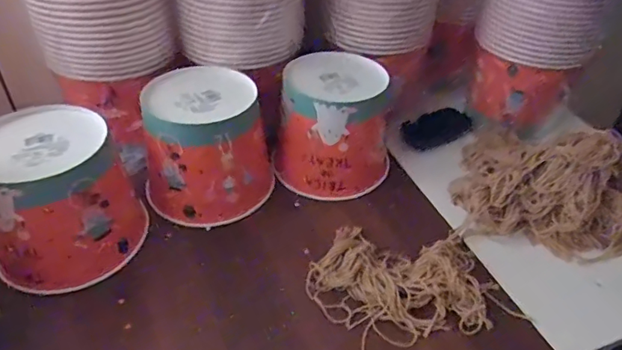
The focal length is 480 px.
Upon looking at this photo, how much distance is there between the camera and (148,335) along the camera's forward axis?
0.47m

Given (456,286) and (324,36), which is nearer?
(456,286)

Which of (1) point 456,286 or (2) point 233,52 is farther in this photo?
(2) point 233,52

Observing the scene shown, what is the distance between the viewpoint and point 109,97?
60.0 centimetres

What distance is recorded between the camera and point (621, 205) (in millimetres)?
584

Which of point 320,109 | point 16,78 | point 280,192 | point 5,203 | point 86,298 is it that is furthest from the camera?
point 16,78

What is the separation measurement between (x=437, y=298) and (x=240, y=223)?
0.25 meters

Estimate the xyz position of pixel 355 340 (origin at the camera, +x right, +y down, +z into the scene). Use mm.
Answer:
(44, 163, 476)

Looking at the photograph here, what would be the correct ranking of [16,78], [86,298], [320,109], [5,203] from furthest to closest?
[16,78]
[320,109]
[86,298]
[5,203]

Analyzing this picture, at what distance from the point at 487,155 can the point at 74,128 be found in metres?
0.53

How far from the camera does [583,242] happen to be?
0.58 metres

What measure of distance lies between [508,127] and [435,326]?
1.256ft

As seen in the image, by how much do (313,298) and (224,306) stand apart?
9.3 centimetres

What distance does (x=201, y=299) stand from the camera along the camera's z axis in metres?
0.51

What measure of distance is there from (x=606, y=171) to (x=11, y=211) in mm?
647

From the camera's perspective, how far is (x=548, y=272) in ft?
1.96

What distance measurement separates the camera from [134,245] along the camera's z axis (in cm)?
55.0

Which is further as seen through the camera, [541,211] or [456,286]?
[541,211]

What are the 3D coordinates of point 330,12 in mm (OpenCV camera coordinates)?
(27, -222, 661)

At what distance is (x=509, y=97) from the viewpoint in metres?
0.72

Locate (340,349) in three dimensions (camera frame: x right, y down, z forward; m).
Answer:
(0.028, 0.169, 0.469)

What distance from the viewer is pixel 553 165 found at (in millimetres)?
580

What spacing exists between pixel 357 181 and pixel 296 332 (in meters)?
0.22
